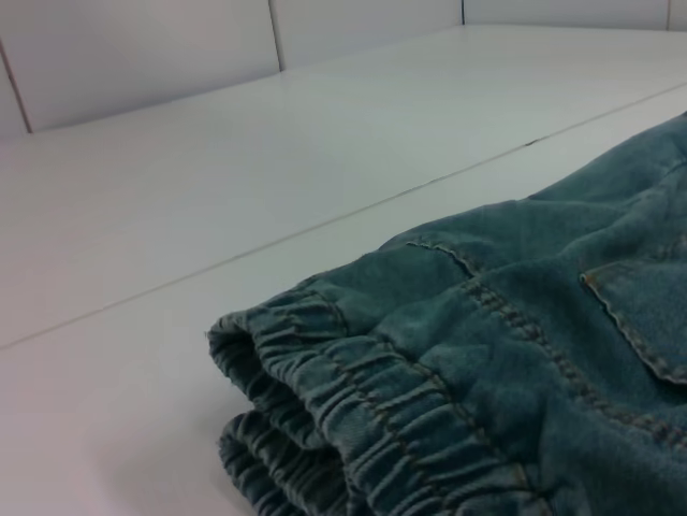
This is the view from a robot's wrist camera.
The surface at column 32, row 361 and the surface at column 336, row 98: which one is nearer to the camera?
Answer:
the surface at column 32, row 361
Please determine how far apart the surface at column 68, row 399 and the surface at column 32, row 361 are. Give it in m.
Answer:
0.051 metres
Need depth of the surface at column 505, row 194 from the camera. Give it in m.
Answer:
0.473 metres
